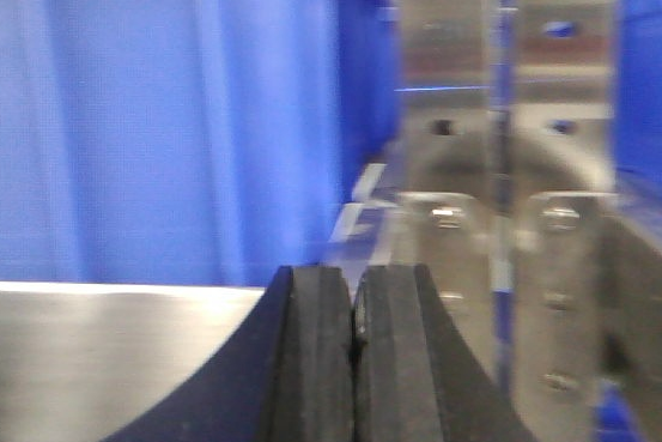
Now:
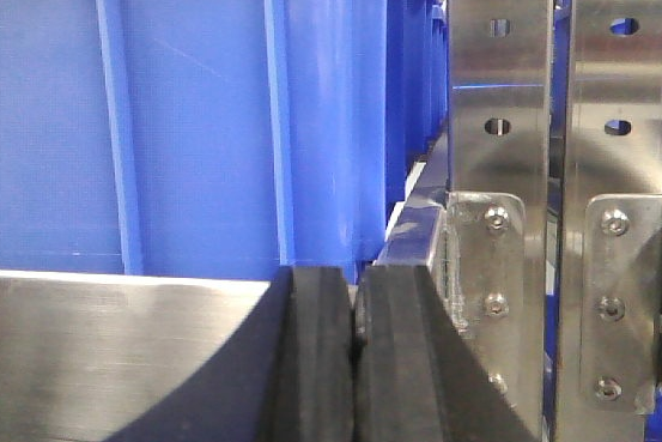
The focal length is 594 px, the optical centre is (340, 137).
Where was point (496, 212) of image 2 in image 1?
[448, 212]
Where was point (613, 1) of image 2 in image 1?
[551, 5]
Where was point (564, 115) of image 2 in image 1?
[509, 115]
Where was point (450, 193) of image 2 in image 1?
[402, 193]
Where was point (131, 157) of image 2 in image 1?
[68, 162]
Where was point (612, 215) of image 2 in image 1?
[558, 212]
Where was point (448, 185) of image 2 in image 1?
[399, 185]
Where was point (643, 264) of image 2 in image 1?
[590, 260]
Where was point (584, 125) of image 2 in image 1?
[529, 124]
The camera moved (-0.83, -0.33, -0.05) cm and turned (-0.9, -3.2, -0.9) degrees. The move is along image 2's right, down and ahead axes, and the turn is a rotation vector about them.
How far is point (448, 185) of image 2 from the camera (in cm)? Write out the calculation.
Match in image 1: (399, 185)
Lens distortion: small
Corrected for the turn = (399, 185) rotated by (0.9, 3.2, 0.9) degrees = (432, 177)
Disparity in x = 432 - 448 = -16 px
Pixels from centre = 432 - 340 = 92 px
Depth = (focal length * move right - pixels from centre * move ahead) / disparity = (594 * (-0.83) - 92 * (-0.05)) / (-16) = (-493.02 - (-4.6)) / (-16) = -488.42 / (-16) = 30.5 cm
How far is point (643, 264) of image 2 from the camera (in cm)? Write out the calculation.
Match in image 1: (590, 260)
Lens distortion: small
Corrected for the turn = (590, 260) rotated by (0.9, 3.2, 0.9) degrees = (627, 258)
Disparity in x = 627 - 643 = -16 px
Pixels from centre = 627 - 340 = 287 px
Depth = (focal length * move right - pixels from centre * move ahead) / disparity = (594 * (-0.83) - 287 * (-0.05)) / (-16) = (-493.02 - (-14.35)) / (-16) = -478.67 / (-16) = 29.9 cm
